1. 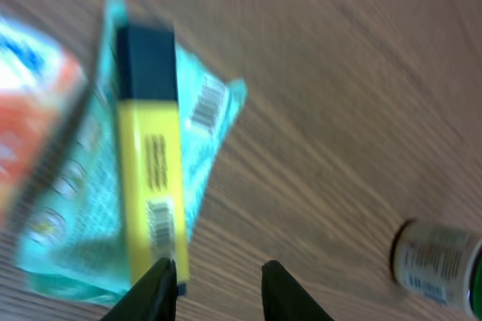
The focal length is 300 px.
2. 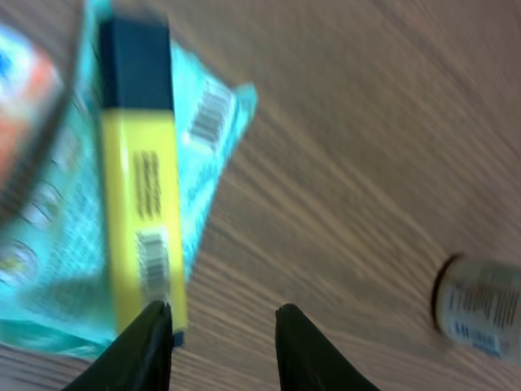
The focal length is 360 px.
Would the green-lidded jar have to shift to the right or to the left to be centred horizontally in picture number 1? left
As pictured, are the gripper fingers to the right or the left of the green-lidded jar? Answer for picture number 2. left
